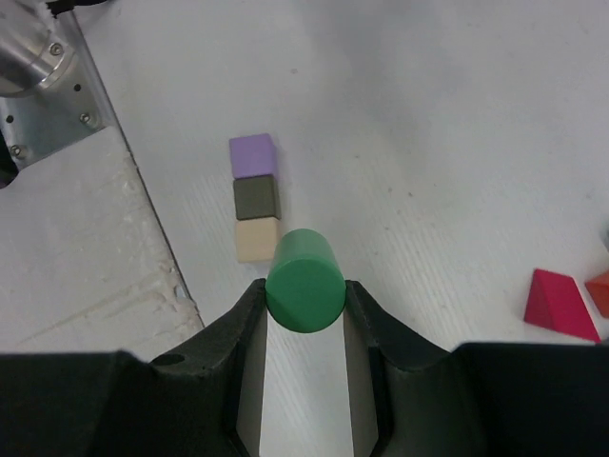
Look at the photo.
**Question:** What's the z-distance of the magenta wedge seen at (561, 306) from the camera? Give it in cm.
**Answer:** That's 25.0 centimetres.

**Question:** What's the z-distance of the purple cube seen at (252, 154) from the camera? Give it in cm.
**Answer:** That's 26.4 centimetres.

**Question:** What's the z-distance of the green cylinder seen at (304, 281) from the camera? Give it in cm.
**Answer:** That's 13.6 centimetres.

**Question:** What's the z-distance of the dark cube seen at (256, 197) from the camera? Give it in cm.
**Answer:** That's 26.2 centimetres.

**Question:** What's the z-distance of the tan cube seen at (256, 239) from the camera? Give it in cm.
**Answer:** That's 26.0 centimetres.

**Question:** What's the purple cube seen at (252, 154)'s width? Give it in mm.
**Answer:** I'd estimate 32 millimetres.

